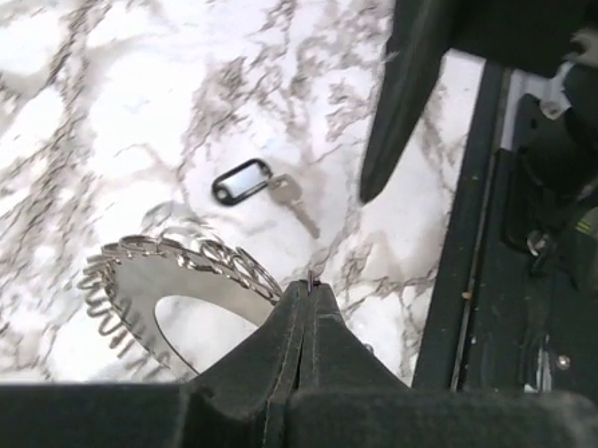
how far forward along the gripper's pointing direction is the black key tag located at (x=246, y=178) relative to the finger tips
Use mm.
181 mm
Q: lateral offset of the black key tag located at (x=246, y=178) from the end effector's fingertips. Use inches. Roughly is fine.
left: 2 in
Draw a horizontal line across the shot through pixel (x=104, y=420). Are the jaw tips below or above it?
above
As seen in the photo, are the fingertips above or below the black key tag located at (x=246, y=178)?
below
